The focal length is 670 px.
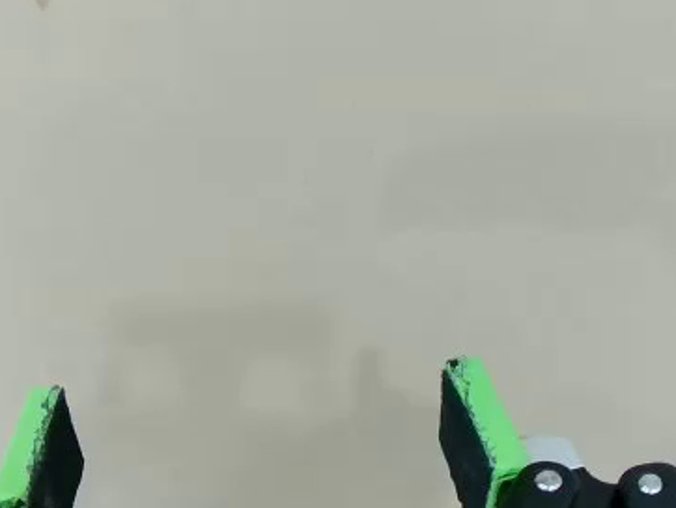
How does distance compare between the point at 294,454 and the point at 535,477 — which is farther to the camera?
the point at 294,454

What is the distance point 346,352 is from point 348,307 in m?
0.02

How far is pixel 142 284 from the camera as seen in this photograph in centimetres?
25.2

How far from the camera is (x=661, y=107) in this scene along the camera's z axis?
0.26m

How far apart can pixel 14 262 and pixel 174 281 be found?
7.0 centimetres

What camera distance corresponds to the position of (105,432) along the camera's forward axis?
0.25 metres

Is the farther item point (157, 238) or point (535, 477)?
point (157, 238)

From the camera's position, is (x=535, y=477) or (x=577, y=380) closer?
(x=535, y=477)

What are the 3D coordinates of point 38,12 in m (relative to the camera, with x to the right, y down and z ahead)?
(-0.131, -0.106, 0.262)

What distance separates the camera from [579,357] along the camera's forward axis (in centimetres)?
24.7

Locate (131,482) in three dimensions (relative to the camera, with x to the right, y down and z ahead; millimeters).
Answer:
(-80, 90, 245)

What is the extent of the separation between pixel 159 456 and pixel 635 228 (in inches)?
8.12

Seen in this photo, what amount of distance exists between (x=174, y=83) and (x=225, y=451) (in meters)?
0.15

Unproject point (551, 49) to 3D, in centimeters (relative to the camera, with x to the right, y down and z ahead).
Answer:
(8.8, -8.3, 25.8)

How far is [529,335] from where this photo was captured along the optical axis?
24.9 centimetres

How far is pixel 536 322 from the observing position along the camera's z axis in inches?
9.80

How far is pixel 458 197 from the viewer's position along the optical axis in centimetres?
25.3

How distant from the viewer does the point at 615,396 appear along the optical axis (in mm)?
245

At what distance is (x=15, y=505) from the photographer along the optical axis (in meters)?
0.10

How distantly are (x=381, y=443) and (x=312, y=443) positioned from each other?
0.085ft

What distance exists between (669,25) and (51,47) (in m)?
0.27
